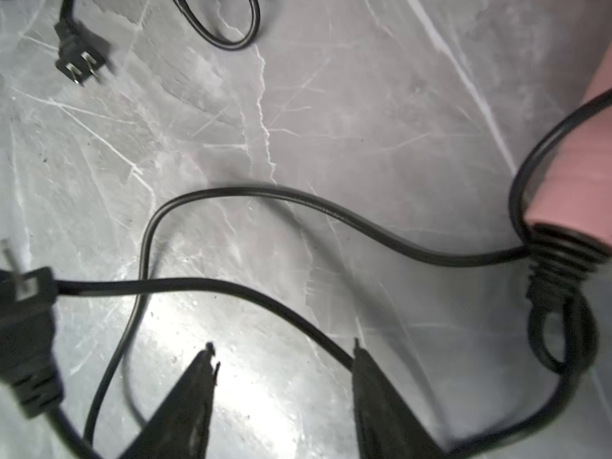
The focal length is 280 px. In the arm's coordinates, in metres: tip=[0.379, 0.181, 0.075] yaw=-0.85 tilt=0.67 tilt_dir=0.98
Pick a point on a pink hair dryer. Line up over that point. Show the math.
Pink hair dryer: pixel (610, 167)
Where the gripper would land: (297, 326)
Offset right in the image ≈ 0.120 m
Offset up in the image ≈ 0.064 m
Image right, in the arm's axes = (cos(yaw), sin(yaw)) = (cos(-0.85), sin(-0.85)) = (0.660, -0.751)
Image up, in the arm's axes = (-sin(yaw), cos(yaw)) = (0.751, 0.660)
Move = offset right × image right + offset up × image up = 0.120 × (0.660, -0.751) + 0.064 × (0.751, 0.660) = (0.127, -0.048) m
Target = tip + move = (0.379, 0.181) + (0.127, -0.048) = (0.506, 0.133) m
Length of the move = √(0.127² + (-0.048)²) = 0.136 m
Lined up to begin with (within 0.02 m)? 0.136 ≥ 0.02, so no
